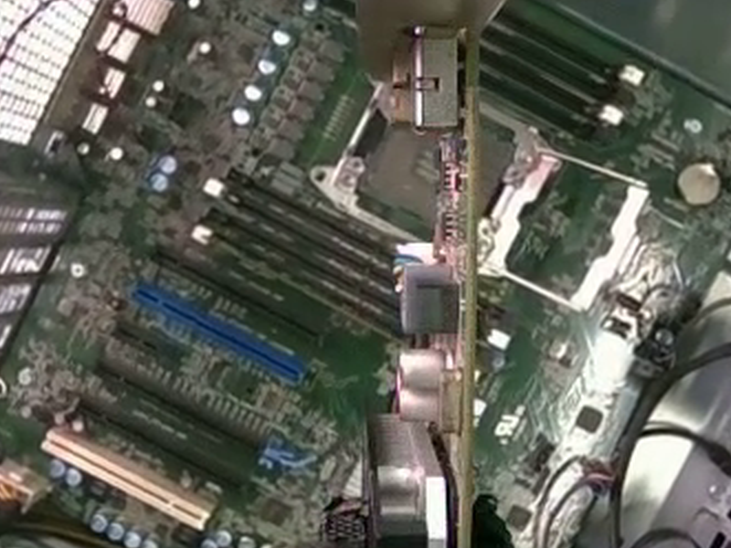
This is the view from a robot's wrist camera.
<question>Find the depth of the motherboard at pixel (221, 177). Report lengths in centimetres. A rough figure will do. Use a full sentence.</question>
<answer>The camera is separated from the motherboard at pixel (221, 177) by 41 cm.</answer>
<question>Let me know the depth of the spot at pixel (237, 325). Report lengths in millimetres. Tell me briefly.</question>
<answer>The spot at pixel (237, 325) sits 417 mm from the camera.</answer>
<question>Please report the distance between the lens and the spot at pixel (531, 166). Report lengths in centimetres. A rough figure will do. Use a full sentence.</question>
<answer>Seen from the camera, the spot at pixel (531, 166) lies at a depth of 41 cm.</answer>
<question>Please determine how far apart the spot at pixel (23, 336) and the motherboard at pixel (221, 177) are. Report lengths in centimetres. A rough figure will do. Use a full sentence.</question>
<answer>The motherboard at pixel (221, 177) lies at a distance from the spot at pixel (23, 336) of about 12 cm.</answer>
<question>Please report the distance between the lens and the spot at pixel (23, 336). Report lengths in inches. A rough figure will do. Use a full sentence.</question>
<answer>The distance between the lens and the spot at pixel (23, 336) is 17 in.</answer>
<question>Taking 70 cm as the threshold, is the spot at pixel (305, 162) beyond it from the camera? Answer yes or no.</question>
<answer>No.</answer>
